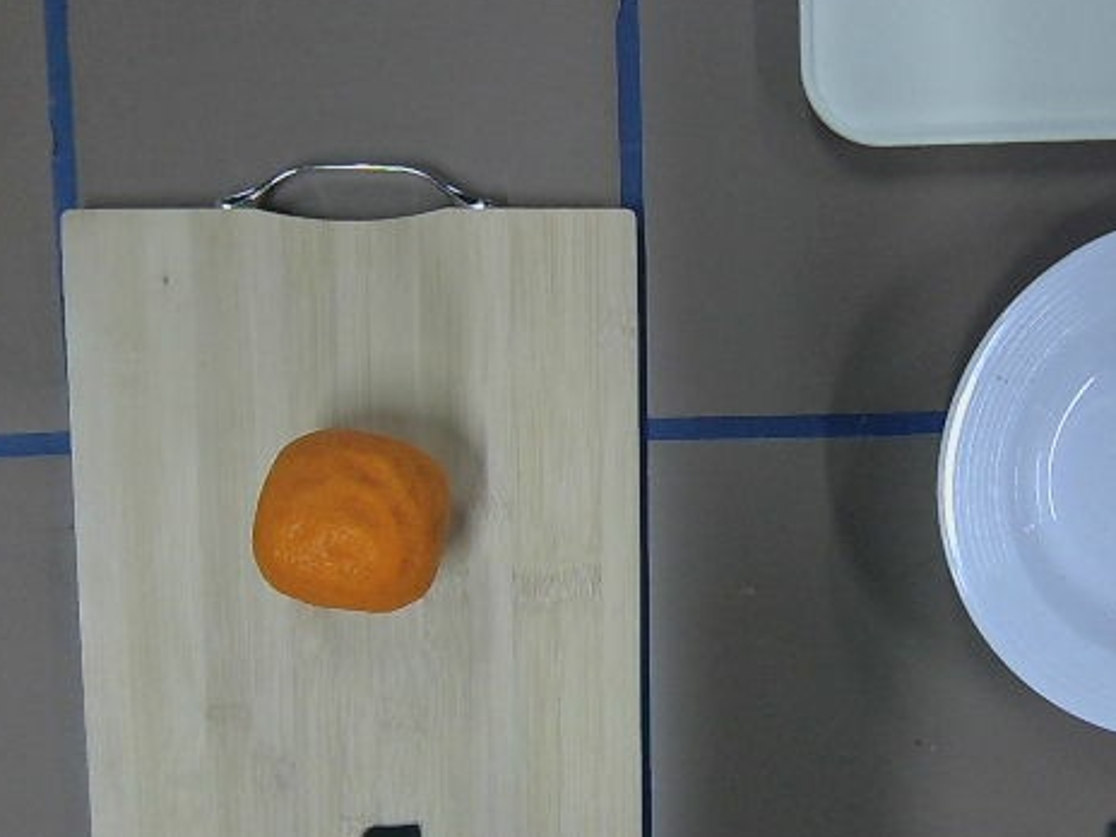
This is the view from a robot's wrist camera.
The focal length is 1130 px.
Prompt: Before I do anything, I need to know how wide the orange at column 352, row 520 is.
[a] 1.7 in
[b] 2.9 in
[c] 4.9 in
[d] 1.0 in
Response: [b] 2.9 in

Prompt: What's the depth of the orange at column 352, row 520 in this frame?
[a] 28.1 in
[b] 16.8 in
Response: [b] 16.8 in

